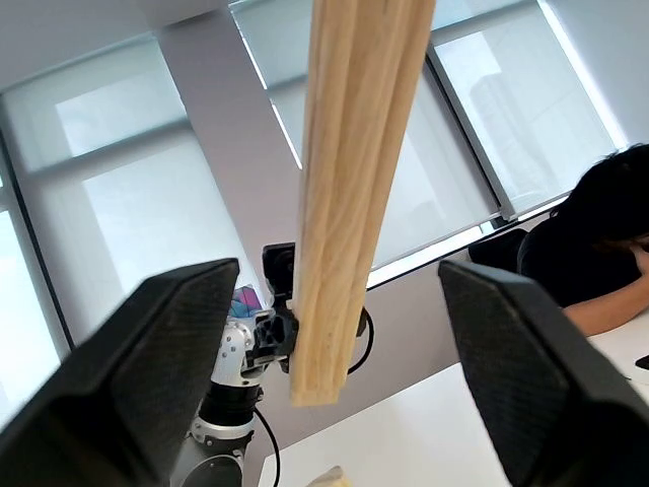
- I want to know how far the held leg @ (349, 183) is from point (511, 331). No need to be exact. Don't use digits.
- eight centimetres
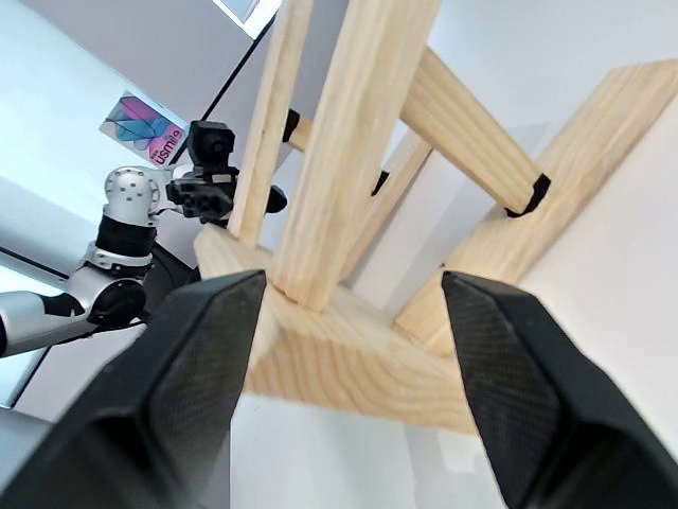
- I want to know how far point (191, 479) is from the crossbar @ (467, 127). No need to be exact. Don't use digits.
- seventeen centimetres
